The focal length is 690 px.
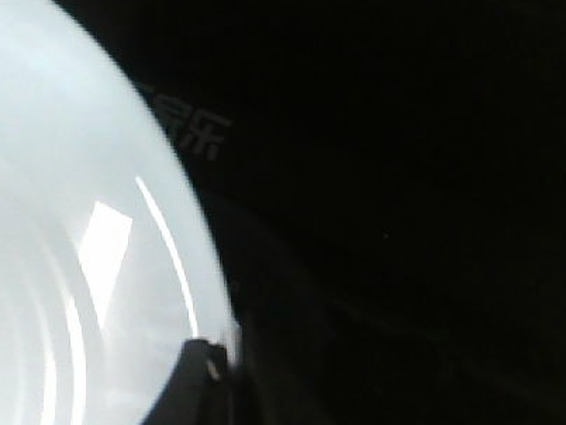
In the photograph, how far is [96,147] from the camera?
0.435 ft

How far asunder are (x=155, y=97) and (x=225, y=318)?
12.8 centimetres

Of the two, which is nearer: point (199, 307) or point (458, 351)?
point (199, 307)

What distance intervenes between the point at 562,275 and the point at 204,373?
0.139 m

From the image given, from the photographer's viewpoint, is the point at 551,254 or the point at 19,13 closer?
the point at 19,13

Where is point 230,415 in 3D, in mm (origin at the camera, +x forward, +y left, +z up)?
(97, 7, -28)

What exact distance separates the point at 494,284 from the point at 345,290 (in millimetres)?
42

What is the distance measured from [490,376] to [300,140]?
8.8 centimetres

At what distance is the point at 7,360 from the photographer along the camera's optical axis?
13.8 centimetres

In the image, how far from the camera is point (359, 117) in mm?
218

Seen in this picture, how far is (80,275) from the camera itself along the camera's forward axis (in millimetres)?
136

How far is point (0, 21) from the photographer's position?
13.2 cm

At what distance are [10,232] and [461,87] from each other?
14.1 cm

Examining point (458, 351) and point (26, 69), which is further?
point (458, 351)

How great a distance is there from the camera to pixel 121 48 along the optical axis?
233mm

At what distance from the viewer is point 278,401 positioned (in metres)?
0.090

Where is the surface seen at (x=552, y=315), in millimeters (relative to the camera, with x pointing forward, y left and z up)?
(202, -74, -29)

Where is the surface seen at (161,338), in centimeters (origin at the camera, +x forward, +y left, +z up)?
(13.1, 2.3, -2.4)

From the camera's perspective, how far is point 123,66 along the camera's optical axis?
9.12 inches

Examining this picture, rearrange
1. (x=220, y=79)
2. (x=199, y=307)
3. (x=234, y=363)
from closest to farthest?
(x=234, y=363)
(x=199, y=307)
(x=220, y=79)

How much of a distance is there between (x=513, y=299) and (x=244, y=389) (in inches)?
5.09

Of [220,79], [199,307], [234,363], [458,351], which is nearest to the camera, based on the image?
[234,363]

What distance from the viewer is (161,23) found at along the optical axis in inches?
9.18
